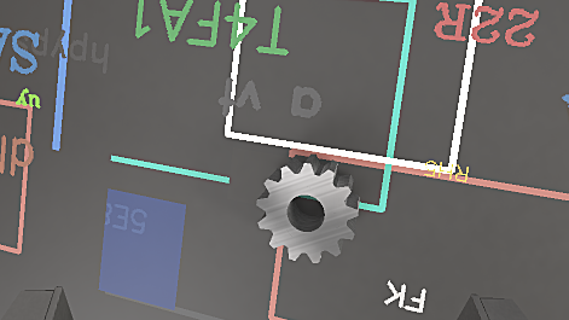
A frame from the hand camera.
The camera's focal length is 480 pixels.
Query: Horizontally speaking, is the gear at [301, 224] right of the tool tip? Reply YES or NO.
Result: YES
Query: Would the hand remain short of the gear at [301, 224] following a 10 centimetres forward move along its axis? Reply YES or NO.
Result: NO
